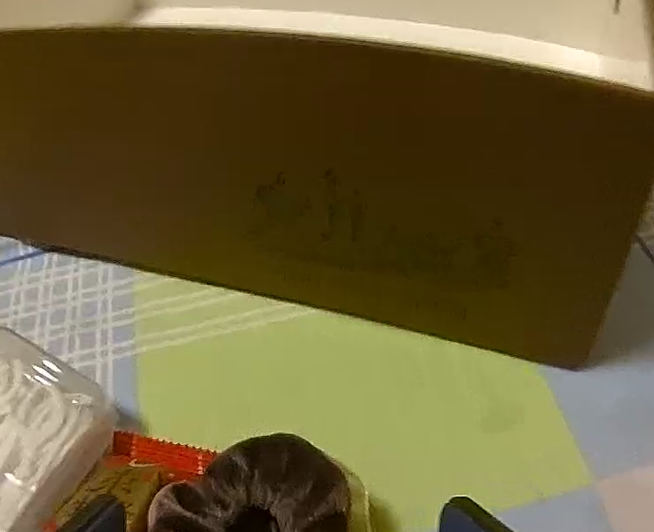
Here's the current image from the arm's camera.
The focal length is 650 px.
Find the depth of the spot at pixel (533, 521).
19.2 cm
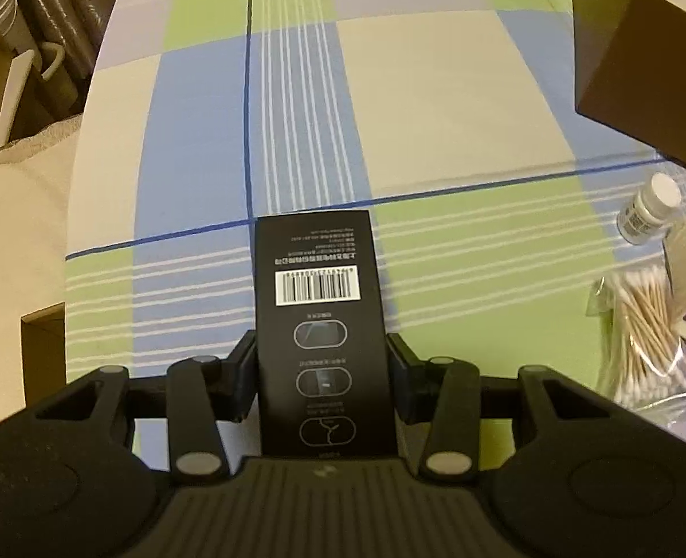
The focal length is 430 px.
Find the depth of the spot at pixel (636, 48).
18.7 cm
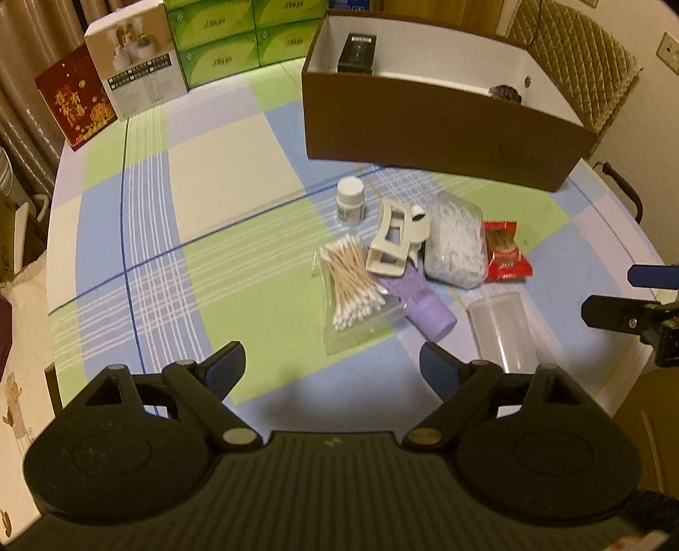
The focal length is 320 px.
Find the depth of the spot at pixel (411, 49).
40.9 cm
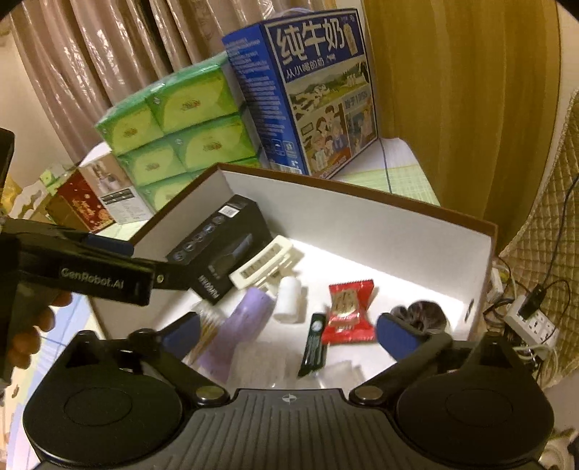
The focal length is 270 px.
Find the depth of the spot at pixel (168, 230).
32.1 cm
